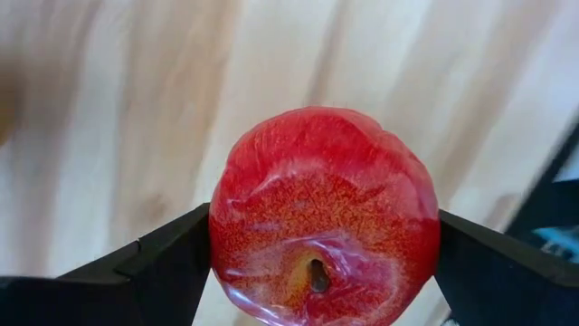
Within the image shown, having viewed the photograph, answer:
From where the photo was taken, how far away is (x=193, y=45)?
134mm

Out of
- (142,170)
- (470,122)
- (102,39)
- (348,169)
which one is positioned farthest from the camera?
(470,122)

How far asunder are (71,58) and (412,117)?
175mm

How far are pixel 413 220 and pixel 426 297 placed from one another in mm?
208

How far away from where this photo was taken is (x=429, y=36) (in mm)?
155

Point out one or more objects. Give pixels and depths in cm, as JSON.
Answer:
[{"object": "red apple", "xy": [323, 217], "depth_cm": 7.8}]

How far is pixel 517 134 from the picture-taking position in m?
0.19

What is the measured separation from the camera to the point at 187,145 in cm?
15.2

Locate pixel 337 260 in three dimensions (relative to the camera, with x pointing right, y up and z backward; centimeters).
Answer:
(1.3, -2.6, -8.1)

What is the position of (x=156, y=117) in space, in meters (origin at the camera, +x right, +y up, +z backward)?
(-0.066, 0.024, -0.143)

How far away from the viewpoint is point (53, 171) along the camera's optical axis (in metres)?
0.14

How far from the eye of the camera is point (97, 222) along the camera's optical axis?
15.9 centimetres

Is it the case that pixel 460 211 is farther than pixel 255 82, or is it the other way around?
pixel 460 211

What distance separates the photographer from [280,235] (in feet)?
0.27

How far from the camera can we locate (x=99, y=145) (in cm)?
14.3

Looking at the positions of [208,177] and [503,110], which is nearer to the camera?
[208,177]

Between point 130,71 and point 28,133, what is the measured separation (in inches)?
2.22

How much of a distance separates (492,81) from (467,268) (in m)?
0.14
